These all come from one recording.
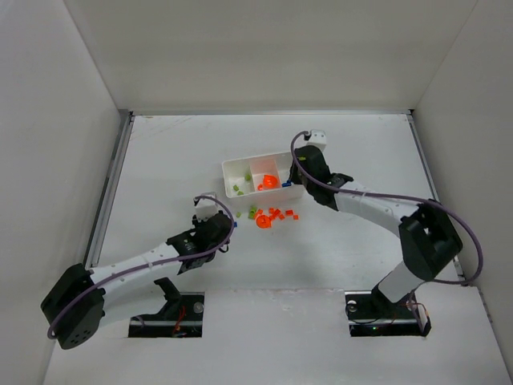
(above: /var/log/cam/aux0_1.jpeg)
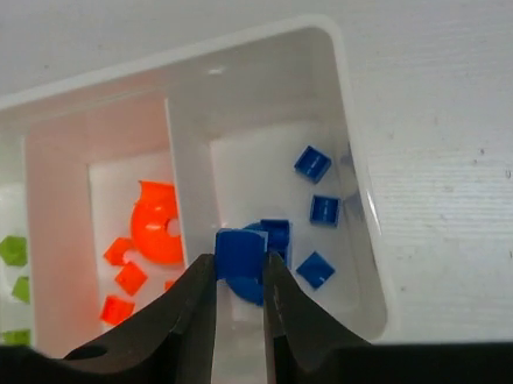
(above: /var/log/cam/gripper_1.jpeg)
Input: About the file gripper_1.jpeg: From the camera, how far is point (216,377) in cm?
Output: roughly 27.2 cm
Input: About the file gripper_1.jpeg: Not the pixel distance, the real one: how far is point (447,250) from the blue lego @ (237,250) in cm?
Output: roughly 16.0 cm
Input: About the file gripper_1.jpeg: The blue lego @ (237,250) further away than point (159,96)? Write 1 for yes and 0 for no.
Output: 0
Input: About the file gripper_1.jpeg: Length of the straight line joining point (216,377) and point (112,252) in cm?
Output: roughly 9.8 cm
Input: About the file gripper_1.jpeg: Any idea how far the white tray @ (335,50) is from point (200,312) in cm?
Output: roughly 13.2 cm
